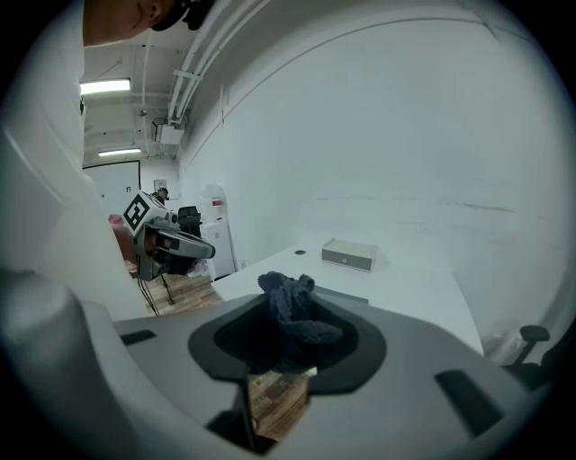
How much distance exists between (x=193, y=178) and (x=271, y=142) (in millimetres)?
2205

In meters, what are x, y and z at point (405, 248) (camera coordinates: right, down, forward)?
(0.563, 0.098, 0.529)

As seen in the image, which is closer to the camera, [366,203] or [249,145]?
[366,203]

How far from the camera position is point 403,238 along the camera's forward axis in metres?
0.531

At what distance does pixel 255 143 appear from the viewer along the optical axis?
1.051m

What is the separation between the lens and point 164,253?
20.6 centimetres

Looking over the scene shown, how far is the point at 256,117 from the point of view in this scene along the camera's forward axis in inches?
38.71

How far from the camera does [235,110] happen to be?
1.143 metres

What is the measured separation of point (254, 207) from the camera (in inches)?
47.76

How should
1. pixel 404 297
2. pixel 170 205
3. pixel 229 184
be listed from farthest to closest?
pixel 170 205 → pixel 229 184 → pixel 404 297

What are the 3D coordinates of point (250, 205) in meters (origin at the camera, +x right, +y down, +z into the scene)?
(-0.347, -0.214, 1.241)

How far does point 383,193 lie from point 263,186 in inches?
33.92

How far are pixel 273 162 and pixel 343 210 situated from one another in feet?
2.076

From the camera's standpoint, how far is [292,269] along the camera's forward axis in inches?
24.66

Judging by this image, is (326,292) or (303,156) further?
(303,156)

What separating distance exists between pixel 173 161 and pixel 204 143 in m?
2.924

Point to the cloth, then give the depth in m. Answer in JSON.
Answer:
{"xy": [292, 310], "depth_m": 0.089}

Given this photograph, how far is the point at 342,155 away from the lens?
2.136ft
